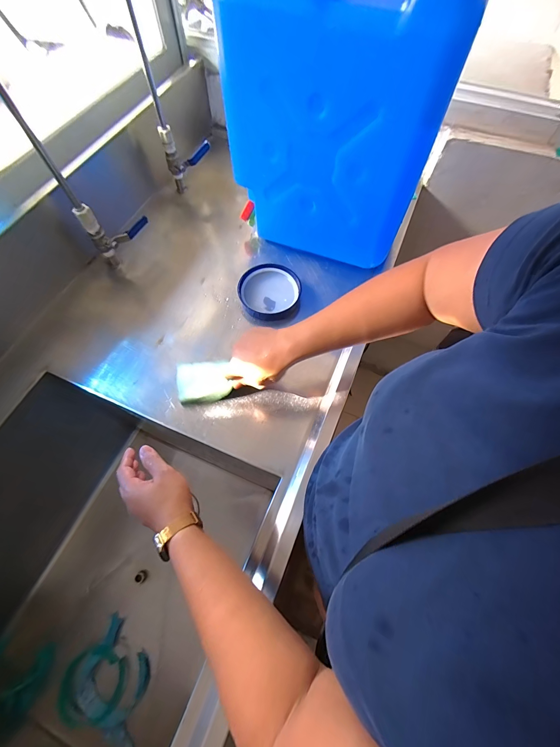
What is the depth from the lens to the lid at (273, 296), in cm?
60.9
